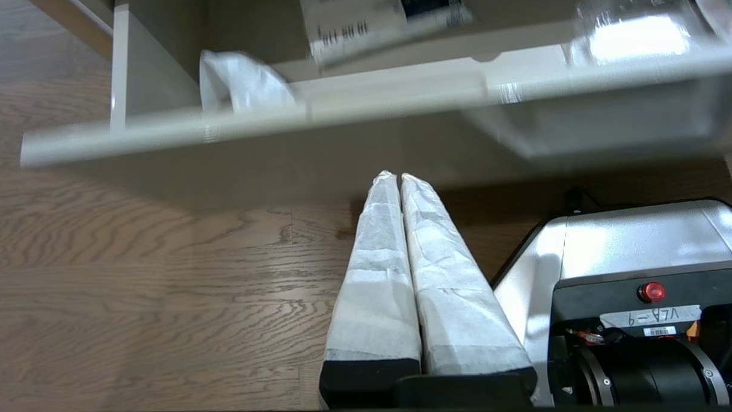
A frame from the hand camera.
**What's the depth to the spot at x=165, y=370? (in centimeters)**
87.3 cm.

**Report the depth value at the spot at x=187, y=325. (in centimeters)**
88.7 cm.

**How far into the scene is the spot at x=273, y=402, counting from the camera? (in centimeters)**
83.2 cm.

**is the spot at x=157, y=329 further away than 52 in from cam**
No.

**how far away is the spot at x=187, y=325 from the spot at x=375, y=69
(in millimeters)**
725 mm.

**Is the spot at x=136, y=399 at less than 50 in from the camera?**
Yes.

